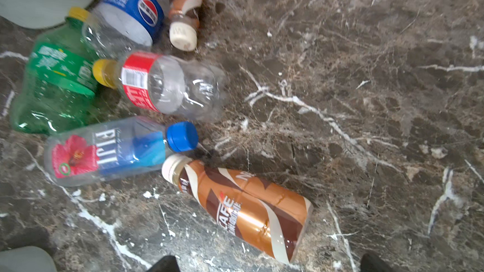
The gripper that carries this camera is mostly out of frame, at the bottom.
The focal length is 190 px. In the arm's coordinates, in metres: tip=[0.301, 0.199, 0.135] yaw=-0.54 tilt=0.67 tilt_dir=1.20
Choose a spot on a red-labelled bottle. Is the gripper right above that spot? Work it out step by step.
Red-labelled bottle: at (162, 83)
Spot straight below the gripper: (276, 238)
Offset right in the picture ≈ -0.120 m
Offset up in the picture ≈ 0.142 m
Picture right, in the arm's axes = (cos(yaw), sin(yaw)) = (cos(-0.54), sin(-0.54)) = (0.858, -0.514)
Picture up, in the arm's axes = (-sin(yaw), cos(yaw)) = (0.514, 0.858)
Move = offset right × picture right + offset up × picture up = -0.120 × (0.858, -0.514) + 0.142 × (0.514, 0.858) = (-0.030, 0.184) m
Target = tip + move = (0.301, 0.199) + (-0.030, 0.184) = (0.271, 0.383) m
Distance to move = √((-0.030)² + 0.184²) = 0.186 m
Lined up (within 0.02 m)? 0.186 ≥ 0.02, so no
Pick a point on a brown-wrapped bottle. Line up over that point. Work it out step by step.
Brown-wrapped bottle: at (247, 212)
Spot straight below the gripper: (276, 238)
Offset right in the picture ≈ -0.025 m
Offset up in the picture ≈ 0.019 m
Picture right, in the arm's axes = (cos(yaw), sin(yaw)) = (cos(-0.54), sin(-0.54)) = (0.858, -0.514)
Picture up, in the arm's axes = (-sin(yaw), cos(yaw)) = (0.514, 0.858)
Move = offset right × picture right + offset up × picture up = -0.025 × (0.858, -0.514) + 0.019 × (0.514, 0.858) = (-0.012, 0.029) m
Target = tip + move = (0.301, 0.199) + (-0.012, 0.029) = (0.289, 0.228) m
Distance to move = √((-0.012)² + 0.029²) = 0.031 m
Lined up before the move (within 0.02 m)? 0.031 ≥ 0.02, so no
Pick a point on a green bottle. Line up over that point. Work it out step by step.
Green bottle: at (55, 86)
Spot straight below the gripper: (276, 238)
Offset right in the picture ≈ -0.262 m
Offset up in the picture ≈ 0.152 m
Picture right, in the arm's axes = (cos(yaw), sin(yaw)) = (cos(-0.54), sin(-0.54)) = (0.858, -0.514)
Picture up, in the arm's axes = (-sin(yaw), cos(yaw)) = (0.514, 0.858)
Move = offset right × picture right + offset up × picture up = -0.262 × (0.858, -0.514) + 0.152 × (0.514, 0.858) = (-0.147, 0.265) m
Target = tip + move = (0.301, 0.199) + (-0.147, 0.265) = (0.154, 0.464) m
Distance to move = √((-0.147)² + 0.265²) = 0.303 m
Lined up before the move (within 0.02 m)? 0.303 ≥ 0.02, so no
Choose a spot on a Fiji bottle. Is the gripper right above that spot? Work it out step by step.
Fiji bottle: at (110, 150)
Spot straight below the gripper: (276, 238)
Offset right in the picture ≈ -0.171 m
Offset up in the picture ≈ 0.075 m
Picture right, in the arm's axes = (cos(yaw), sin(yaw)) = (cos(-0.54), sin(-0.54)) = (0.858, -0.514)
Picture up, in the arm's axes = (-sin(yaw), cos(yaw)) = (0.514, 0.858)
Move = offset right × picture right + offset up × picture up = -0.171 × (0.858, -0.514) + 0.075 × (0.514, 0.858) = (-0.108, 0.152) m
Target = tip + move = (0.301, 0.199) + (-0.108, 0.152) = (0.193, 0.351) m
Distance to move = √((-0.108)² + 0.152²) = 0.186 m
Lined up (within 0.02 m)? 0.186 ≥ 0.02, so no
